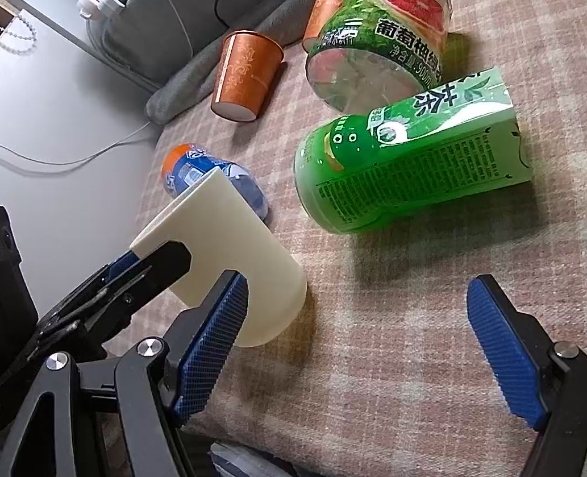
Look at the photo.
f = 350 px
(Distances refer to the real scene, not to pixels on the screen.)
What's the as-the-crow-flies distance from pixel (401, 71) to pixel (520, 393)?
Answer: 157 millimeters
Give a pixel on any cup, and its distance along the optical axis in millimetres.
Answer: (233, 259), 175 millimeters
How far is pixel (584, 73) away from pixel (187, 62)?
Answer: 541 millimeters
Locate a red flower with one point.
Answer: I can't tell, because I don't see any red flower.
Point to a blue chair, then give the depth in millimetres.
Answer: I can't find the blue chair in this picture.
